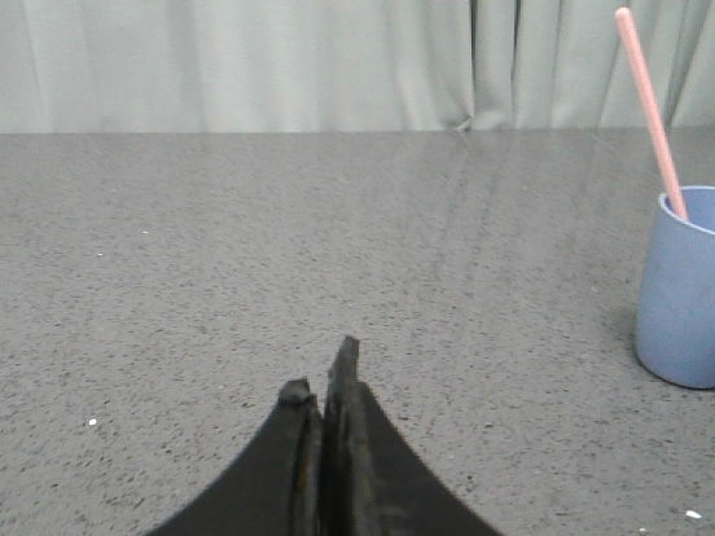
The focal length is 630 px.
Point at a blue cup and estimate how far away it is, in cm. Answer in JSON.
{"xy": [692, 290], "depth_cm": 35.0}
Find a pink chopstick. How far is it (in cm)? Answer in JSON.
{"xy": [666, 167], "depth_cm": 36.9}
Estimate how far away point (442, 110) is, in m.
0.82
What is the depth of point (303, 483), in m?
0.09
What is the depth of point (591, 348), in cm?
42.0
